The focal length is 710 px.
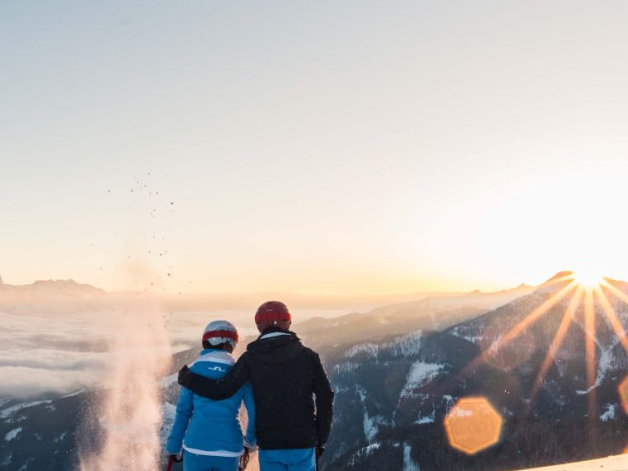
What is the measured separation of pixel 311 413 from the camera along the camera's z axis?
784 centimetres

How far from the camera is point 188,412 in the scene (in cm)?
810

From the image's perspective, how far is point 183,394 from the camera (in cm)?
800

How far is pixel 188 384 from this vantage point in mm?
7963

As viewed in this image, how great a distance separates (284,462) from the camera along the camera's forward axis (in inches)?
299

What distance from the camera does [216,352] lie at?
8392 millimetres
